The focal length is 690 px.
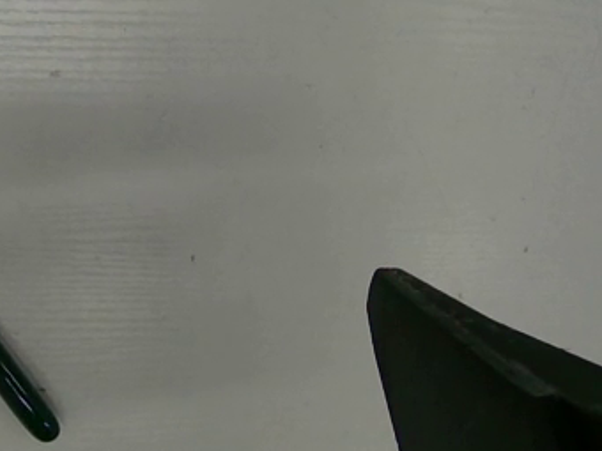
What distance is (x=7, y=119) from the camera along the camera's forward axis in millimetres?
242

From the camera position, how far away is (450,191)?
31.9cm

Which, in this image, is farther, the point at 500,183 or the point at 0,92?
the point at 500,183

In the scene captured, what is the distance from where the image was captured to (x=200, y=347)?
11.47 inches

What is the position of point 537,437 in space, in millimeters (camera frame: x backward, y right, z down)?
(-84, 26, 24)

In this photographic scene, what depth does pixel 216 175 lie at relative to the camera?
0.910 feet

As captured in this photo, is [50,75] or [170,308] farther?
[170,308]

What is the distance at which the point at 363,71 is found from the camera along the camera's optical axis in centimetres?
29.0

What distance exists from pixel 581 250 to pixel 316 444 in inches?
6.15

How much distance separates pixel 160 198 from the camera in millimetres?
271

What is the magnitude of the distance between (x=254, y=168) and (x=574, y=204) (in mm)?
158

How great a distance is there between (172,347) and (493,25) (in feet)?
0.632

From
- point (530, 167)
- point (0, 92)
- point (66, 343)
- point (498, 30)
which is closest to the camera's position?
point (0, 92)

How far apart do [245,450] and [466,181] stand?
154mm

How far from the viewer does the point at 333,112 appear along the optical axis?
0.950 feet

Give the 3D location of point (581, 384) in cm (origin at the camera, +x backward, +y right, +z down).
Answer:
(-9.0, 3.3, 1.9)

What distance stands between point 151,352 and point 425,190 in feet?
0.452

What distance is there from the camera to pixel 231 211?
283mm

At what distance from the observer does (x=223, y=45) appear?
0.874ft

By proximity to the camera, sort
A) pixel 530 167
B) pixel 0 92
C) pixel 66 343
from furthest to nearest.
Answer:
pixel 530 167, pixel 66 343, pixel 0 92

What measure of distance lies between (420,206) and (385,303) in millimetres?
177

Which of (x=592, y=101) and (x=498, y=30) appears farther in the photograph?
(x=592, y=101)

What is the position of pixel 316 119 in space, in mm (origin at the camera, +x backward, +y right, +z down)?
(-288, 6, -44)
